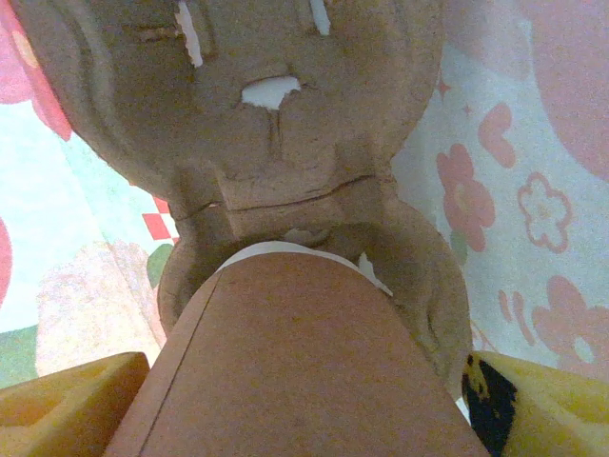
I'd like the distance from the camera to pixel (134, 218). Measure in centimetres. Return JSON.

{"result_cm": 16.5}

Order pixel (241, 22) and pixel (419, 383) by distance to the camera: which is closest? Return JSON.

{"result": "pixel (419, 383)"}

Estimate depth: pixel (554, 16). Measure in centimetres. Return JSON.

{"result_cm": 13.1}

Farther one, pixel (603, 279) or pixel (195, 245)? Return JSON.

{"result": "pixel (603, 279)"}

Can you measure pixel (603, 279) to pixel (195, 245) (centimetres)? Return JSON.

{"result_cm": 18.3}

